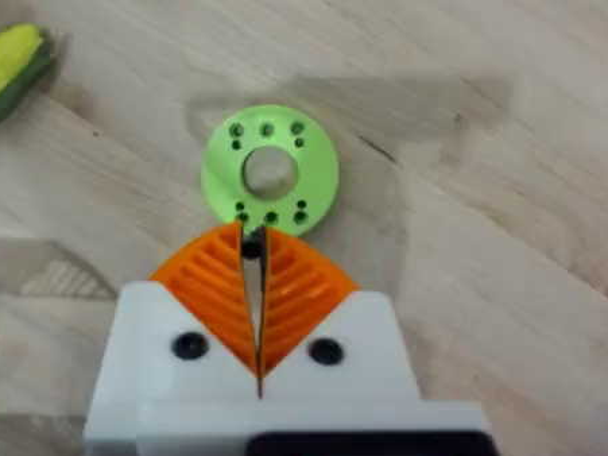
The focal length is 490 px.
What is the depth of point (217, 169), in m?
0.321
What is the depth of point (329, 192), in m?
0.319
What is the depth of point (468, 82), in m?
0.320
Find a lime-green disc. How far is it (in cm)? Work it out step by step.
Pixel: (268, 126)
Opposite edges: (202, 161), (337, 176)
Apparent size = √((337 - 202)² + (176 - 161)²) = 136 px
True size ≈ 8.8 cm
Depth = focal length · true size / apparent size = 490 · 8.8 / 136 = 31.7 cm
